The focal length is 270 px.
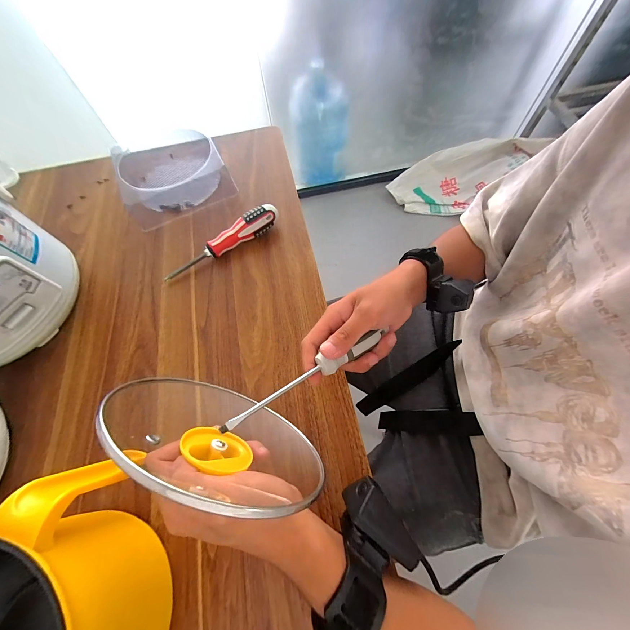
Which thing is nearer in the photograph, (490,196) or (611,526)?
(611,526)

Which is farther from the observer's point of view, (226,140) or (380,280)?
(226,140)

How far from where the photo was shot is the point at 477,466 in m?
0.390

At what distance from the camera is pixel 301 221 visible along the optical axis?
1.379ft

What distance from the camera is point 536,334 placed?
0.249 meters

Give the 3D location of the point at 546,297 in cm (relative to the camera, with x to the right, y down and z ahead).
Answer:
(24.1, -1.8, 27.6)

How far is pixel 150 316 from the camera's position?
0.362m

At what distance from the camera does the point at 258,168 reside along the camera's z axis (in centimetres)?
48.5

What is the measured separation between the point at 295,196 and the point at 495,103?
1.498 m

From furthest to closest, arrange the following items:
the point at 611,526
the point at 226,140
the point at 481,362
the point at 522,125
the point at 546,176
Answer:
the point at 522,125 > the point at 226,140 > the point at 481,362 > the point at 546,176 > the point at 611,526

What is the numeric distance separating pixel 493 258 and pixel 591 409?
0.200 metres

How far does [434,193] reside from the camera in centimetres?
138.2

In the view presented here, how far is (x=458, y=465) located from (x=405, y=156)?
4.888 ft

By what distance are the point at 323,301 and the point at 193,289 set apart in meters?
0.183

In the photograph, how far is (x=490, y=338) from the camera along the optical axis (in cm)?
31.6

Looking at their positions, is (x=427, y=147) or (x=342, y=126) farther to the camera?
(x=427, y=147)

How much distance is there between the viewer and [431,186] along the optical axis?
1.372 metres

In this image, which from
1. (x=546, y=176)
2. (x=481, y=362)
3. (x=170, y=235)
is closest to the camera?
(x=546, y=176)

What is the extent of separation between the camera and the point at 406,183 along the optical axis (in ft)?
4.424

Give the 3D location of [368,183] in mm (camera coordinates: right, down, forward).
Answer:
(295, -731, 1473)

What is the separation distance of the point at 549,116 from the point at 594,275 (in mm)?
1974

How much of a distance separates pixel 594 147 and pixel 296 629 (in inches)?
18.50

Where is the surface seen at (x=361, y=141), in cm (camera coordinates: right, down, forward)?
(22.0, -82.5, 125.8)
